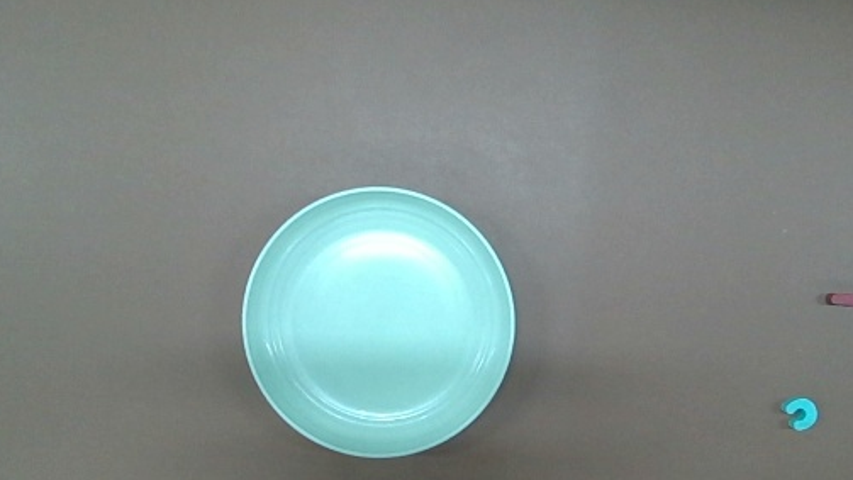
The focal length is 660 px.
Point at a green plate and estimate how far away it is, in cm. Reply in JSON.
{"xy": [379, 323], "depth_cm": 49.8}
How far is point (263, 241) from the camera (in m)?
0.499
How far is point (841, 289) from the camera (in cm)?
49.5
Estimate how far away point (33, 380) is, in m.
0.511
